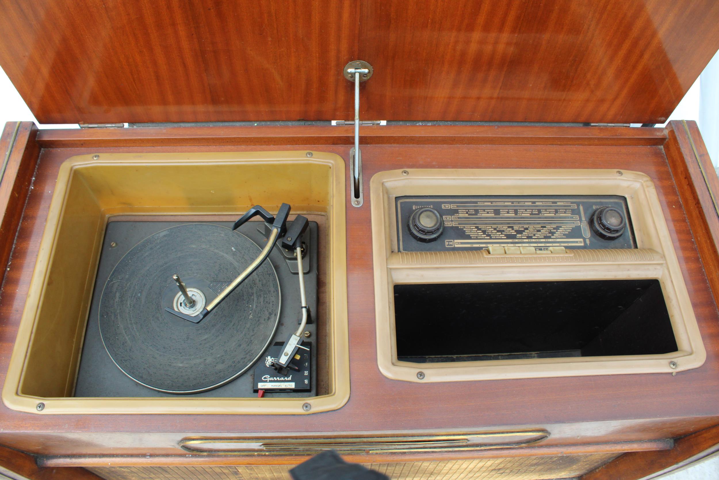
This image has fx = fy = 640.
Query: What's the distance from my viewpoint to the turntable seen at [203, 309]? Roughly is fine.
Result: About 88cm.
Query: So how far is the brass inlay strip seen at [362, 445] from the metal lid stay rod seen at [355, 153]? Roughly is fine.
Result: About 38cm.
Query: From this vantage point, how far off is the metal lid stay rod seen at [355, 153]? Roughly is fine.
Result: About 87cm.
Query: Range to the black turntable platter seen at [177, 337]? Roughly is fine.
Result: About 90cm.
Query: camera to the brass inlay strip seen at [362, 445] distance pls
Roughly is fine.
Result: About 82cm.
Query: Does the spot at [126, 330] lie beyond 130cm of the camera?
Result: Nope.
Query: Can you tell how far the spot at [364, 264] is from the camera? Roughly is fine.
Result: About 85cm.
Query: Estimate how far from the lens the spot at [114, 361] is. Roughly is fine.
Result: About 88cm.
